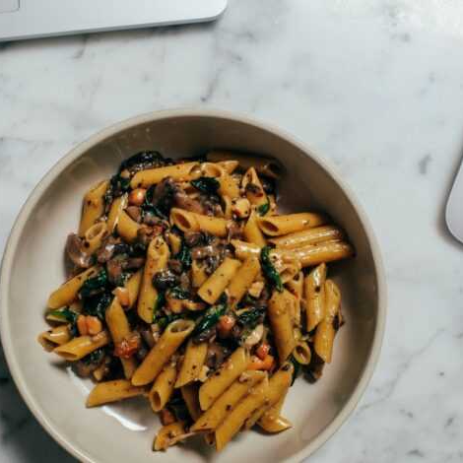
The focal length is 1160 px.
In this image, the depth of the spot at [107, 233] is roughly 673 mm.
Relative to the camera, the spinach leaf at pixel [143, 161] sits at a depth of 687 mm.
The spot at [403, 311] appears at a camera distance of 730 mm.
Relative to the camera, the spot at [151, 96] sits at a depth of 740 mm.
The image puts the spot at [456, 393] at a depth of 730 mm.
